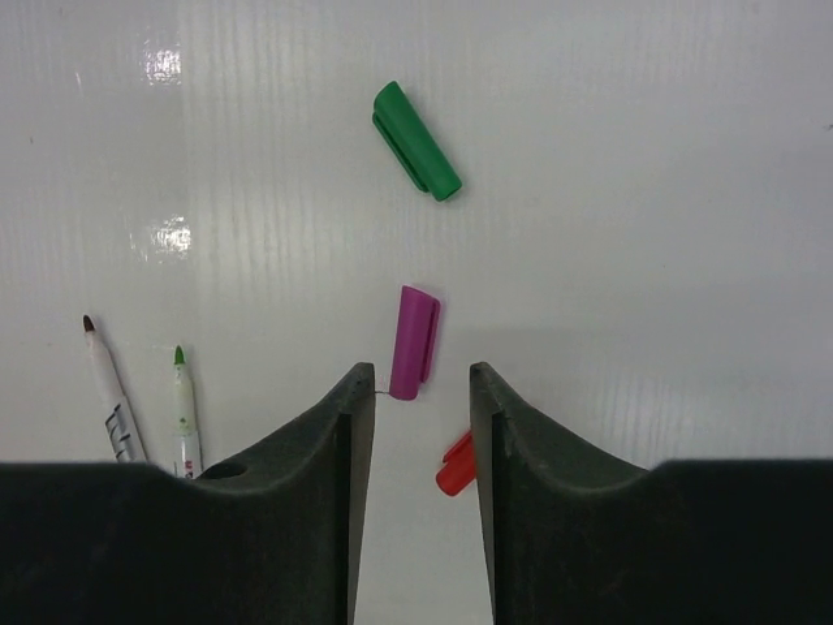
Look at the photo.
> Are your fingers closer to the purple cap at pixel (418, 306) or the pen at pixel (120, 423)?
the purple cap
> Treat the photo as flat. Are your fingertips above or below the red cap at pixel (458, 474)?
above
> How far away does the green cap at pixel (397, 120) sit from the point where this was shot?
around 17.1 cm
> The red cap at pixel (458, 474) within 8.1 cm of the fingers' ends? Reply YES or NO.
YES
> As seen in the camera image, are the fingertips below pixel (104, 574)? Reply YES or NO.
NO
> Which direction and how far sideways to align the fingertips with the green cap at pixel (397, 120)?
left by 0.8 cm
